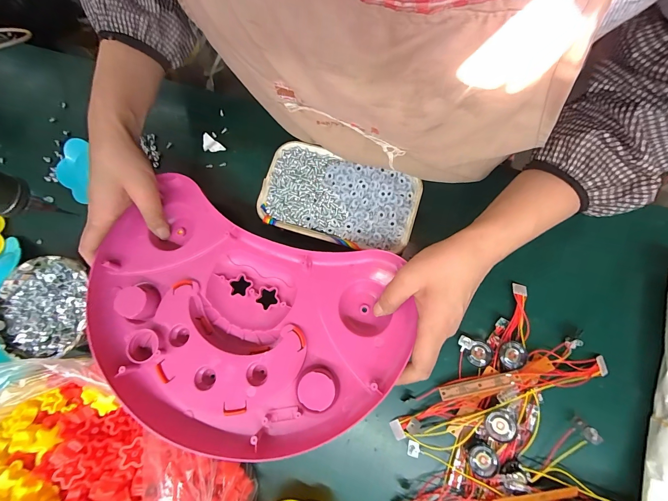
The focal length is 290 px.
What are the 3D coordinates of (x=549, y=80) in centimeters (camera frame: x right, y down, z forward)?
(11.2, -8.8, 15.1)

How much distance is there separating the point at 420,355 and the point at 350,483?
0.17 metres

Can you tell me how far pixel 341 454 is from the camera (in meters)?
0.31

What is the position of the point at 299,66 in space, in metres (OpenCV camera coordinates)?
(-0.022, -0.115, 0.181)

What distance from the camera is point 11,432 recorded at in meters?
0.30

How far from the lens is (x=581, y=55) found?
134 millimetres

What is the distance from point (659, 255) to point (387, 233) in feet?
0.98

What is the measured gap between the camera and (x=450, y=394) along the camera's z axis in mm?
297

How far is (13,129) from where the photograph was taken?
0.44 meters

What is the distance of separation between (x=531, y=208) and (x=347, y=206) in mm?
173

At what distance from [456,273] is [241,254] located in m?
0.22

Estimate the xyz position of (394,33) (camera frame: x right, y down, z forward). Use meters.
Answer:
(0.029, -0.103, 0.138)

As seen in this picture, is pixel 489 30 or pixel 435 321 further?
pixel 435 321

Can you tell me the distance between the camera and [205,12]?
19.4 centimetres

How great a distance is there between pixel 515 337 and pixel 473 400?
0.08 meters

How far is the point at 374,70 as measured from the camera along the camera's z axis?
0.16 meters

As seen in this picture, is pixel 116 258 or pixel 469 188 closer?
pixel 116 258

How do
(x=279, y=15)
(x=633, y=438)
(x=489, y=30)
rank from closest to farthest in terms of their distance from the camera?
(x=489, y=30), (x=279, y=15), (x=633, y=438)

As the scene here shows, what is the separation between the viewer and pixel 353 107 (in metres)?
0.19

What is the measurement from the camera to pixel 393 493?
0.985ft

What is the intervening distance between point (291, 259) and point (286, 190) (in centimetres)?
8.6

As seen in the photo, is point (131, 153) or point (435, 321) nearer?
point (435, 321)

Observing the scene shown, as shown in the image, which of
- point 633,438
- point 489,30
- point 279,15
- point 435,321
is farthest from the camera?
point 633,438
